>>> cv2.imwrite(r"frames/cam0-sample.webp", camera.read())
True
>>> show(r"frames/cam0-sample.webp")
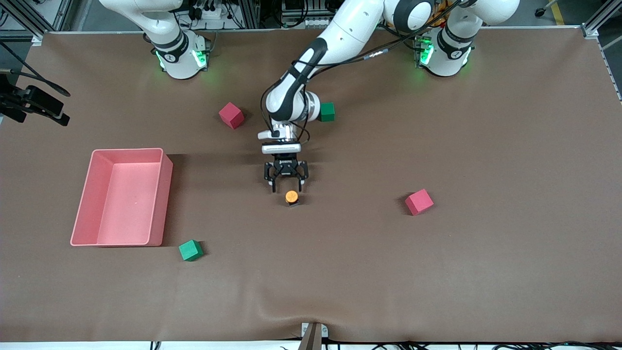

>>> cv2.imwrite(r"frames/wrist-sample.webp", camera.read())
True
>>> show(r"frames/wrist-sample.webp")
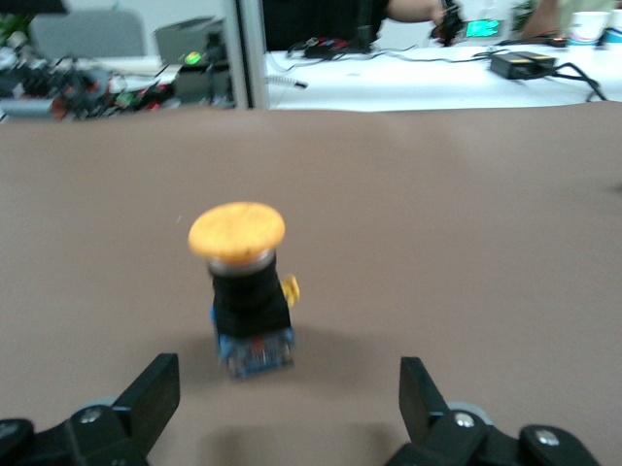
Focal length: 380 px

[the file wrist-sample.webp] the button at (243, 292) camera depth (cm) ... 15.9
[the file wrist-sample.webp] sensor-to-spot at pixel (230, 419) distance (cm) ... 15.9
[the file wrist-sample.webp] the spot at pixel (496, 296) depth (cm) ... 21.3
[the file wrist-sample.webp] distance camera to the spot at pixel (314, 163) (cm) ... 38.4
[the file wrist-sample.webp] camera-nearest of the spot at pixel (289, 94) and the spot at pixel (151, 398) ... spot at pixel (151, 398)
